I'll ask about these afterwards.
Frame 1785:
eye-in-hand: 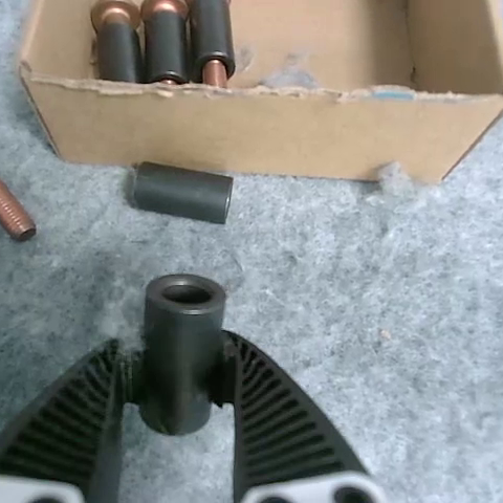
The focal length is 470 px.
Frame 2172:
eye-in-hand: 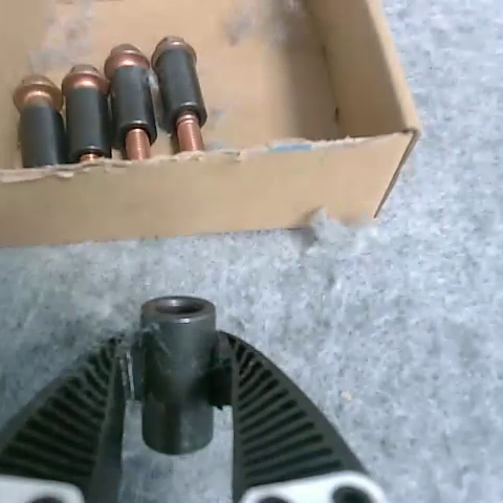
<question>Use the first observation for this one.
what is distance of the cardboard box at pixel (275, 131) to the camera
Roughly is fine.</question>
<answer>16 centimeters</answer>
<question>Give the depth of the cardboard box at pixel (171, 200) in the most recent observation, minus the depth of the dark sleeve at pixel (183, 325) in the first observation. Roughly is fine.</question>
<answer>5 centimeters</answer>
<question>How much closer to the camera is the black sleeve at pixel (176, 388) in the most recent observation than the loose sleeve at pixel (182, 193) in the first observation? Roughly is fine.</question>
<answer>6 centimeters</answer>
